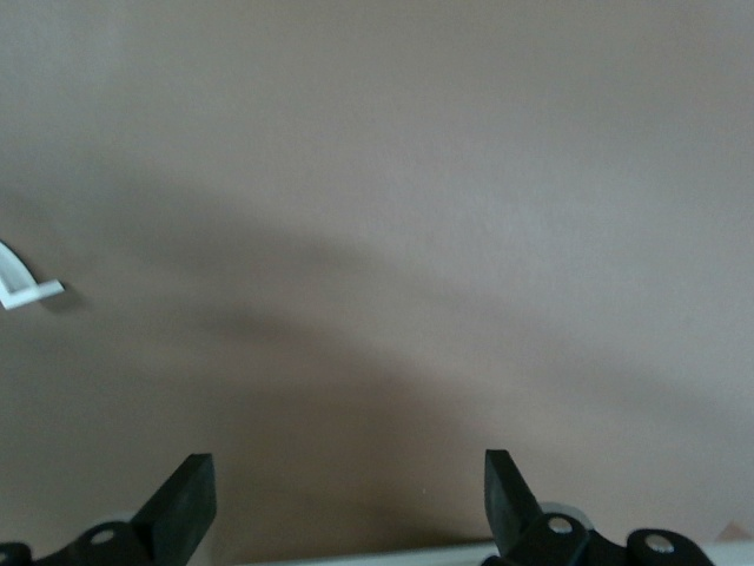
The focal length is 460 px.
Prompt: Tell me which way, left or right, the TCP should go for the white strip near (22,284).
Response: Left.

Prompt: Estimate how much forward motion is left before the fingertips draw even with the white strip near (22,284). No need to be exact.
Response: 15 centimetres.

